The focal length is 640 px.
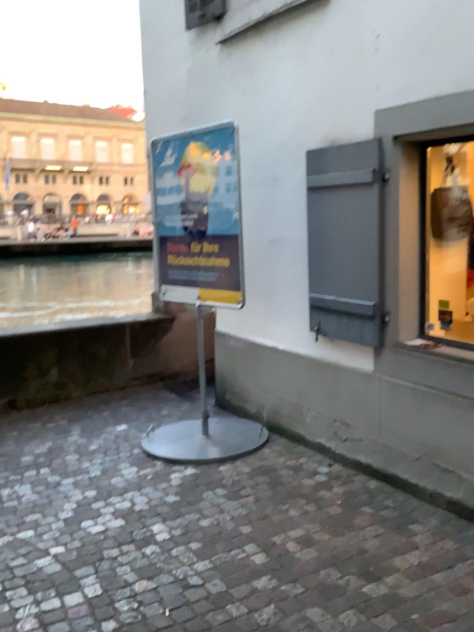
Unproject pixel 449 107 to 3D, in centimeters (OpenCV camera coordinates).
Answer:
(108, -106, 321)

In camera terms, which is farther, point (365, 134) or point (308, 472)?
point (308, 472)

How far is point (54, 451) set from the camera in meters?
4.76

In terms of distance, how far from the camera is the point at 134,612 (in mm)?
2631

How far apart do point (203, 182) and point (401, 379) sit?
76.3 inches

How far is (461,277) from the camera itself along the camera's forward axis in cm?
405

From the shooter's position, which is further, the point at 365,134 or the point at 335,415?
the point at 335,415

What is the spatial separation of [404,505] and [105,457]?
6.93 feet

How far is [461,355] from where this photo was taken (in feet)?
11.0

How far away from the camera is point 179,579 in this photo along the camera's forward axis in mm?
2871

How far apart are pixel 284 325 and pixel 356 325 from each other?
2.88 ft

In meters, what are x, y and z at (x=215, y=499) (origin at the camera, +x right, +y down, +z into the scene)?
(-0.12, 1.06, 3.74)

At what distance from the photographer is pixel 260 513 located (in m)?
3.51

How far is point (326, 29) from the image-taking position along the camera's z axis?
3959mm

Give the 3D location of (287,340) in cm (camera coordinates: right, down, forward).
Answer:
(37, 18, 469)

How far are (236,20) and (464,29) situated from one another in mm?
2196

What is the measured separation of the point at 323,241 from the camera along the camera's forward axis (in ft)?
13.4

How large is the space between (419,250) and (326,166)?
30.8 inches

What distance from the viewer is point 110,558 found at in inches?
122

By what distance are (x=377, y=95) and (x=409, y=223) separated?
76 centimetres
